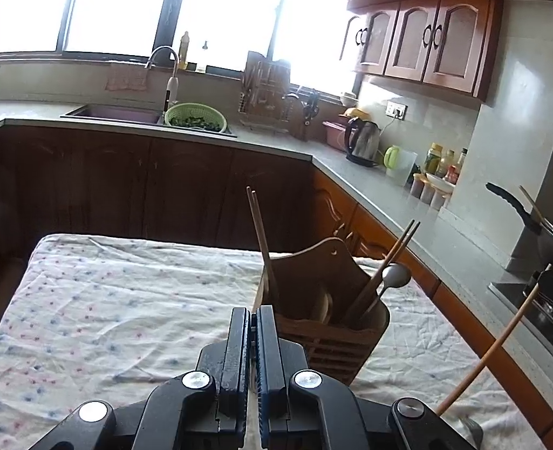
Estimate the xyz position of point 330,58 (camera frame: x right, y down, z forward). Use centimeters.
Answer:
(37.1, -107.6, 196.2)

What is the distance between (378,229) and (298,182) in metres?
0.607

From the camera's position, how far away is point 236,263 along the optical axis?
1.999ft

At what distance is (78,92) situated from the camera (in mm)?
1551

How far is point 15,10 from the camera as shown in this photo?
129.9cm

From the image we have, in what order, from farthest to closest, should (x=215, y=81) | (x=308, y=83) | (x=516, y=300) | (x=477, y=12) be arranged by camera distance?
(x=308, y=83)
(x=215, y=81)
(x=477, y=12)
(x=516, y=300)

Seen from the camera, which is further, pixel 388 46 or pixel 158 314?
pixel 388 46

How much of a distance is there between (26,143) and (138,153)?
53.2 centimetres

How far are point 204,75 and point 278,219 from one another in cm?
91.7

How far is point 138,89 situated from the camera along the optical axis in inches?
64.52

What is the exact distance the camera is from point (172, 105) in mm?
1618

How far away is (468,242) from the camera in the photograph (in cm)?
97.0

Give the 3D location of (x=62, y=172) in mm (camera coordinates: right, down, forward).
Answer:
(-925, -237, 1227)

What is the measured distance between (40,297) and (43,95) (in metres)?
1.731

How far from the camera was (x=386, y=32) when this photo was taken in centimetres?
141.6

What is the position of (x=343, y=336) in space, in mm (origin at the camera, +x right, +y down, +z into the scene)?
(76, 123, 350)

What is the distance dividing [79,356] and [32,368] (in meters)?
0.065

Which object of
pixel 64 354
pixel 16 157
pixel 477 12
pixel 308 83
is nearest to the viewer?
pixel 64 354

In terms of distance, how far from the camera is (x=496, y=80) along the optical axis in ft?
2.942

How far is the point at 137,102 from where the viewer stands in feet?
5.471

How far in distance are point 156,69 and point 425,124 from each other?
58.08 inches

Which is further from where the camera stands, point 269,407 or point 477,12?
point 477,12

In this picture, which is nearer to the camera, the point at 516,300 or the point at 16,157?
the point at 516,300
